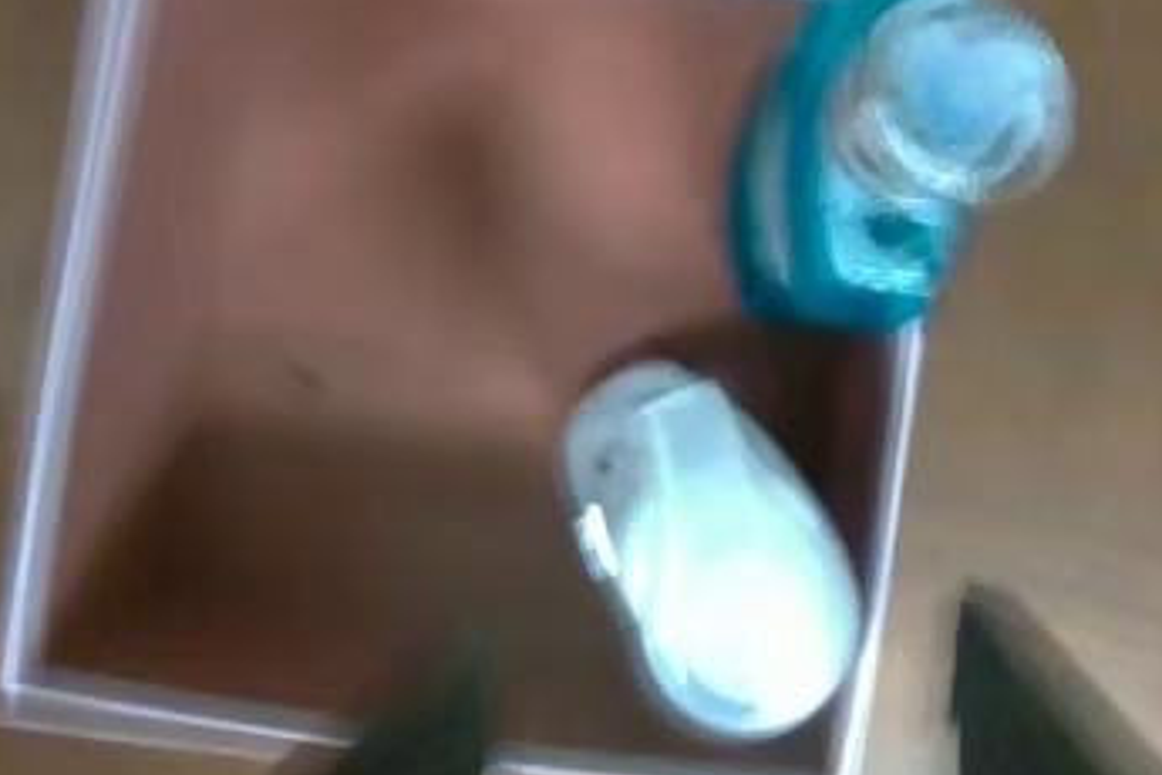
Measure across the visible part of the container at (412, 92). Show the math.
Real size ≈ 19.8 cm
Edges: (47, 284), (910, 409)
Apparent size = √((910 − 47)² + (409 − 284)²) = 872 px
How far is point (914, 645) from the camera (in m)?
0.344
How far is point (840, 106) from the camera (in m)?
0.191
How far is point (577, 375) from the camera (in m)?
0.339
